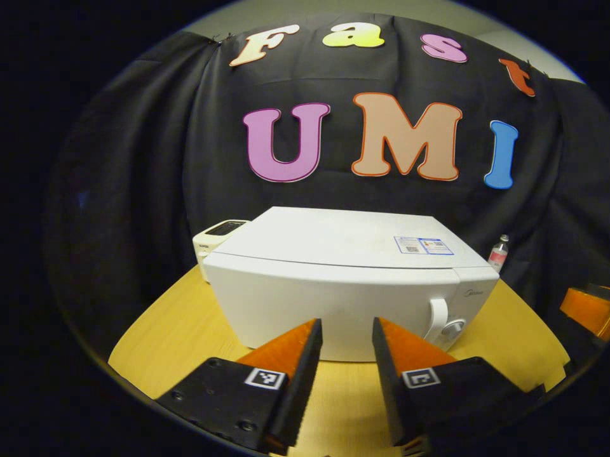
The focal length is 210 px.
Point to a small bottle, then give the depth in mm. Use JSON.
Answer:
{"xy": [498, 252], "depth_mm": 391}

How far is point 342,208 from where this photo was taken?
2.058 ft

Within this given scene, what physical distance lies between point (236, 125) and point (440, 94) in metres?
0.705

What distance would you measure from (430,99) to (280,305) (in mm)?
700

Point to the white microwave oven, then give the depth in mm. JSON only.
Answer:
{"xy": [344, 279], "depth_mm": 201}

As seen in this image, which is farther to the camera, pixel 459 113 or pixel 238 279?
pixel 459 113

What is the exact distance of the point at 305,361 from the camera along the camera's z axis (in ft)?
0.278

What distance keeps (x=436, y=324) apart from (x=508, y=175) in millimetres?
667

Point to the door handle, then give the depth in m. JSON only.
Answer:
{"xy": [438, 320], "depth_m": 0.170}

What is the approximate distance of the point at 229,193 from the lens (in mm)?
719

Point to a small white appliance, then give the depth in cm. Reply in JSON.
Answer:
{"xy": [217, 236], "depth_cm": 53.0}

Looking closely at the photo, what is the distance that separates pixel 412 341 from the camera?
0.091 metres

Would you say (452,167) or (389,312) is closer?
(389,312)

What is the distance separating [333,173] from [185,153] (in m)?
0.620

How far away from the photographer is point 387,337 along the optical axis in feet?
0.334

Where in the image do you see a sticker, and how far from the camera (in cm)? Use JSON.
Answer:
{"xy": [423, 245], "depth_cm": 26.0}

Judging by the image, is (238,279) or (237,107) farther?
(237,107)

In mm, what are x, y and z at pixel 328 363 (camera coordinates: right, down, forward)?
(28, 278, 292)

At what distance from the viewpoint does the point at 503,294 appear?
35.3 cm

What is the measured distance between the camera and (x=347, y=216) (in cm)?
40.0

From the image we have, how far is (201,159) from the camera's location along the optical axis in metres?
0.689

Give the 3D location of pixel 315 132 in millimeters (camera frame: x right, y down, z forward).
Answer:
(19, -330, 553)
